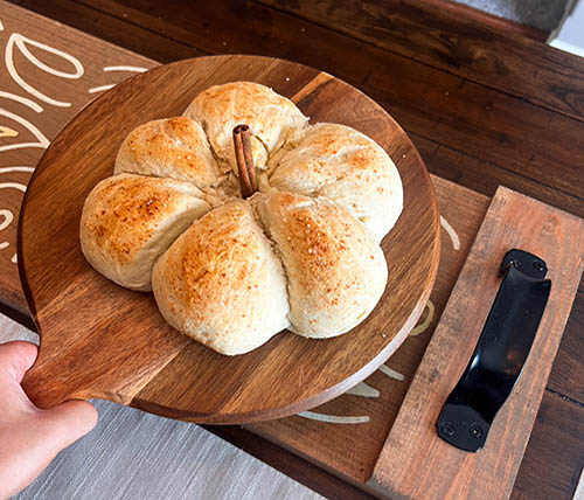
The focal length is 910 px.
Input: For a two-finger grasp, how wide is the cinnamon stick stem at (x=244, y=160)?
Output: 1.1 cm.
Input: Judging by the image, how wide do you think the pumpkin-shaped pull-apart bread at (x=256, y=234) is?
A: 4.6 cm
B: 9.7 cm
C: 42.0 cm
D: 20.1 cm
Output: D: 20.1 cm
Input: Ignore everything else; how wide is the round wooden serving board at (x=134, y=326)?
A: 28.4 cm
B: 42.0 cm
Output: A: 28.4 cm
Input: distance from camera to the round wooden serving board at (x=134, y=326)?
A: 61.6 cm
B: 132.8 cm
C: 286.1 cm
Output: A: 61.6 cm
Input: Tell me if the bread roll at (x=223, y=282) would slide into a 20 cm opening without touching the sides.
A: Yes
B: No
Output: A: Yes
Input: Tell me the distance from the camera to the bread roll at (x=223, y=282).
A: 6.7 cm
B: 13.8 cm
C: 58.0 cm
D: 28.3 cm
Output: C: 58.0 cm
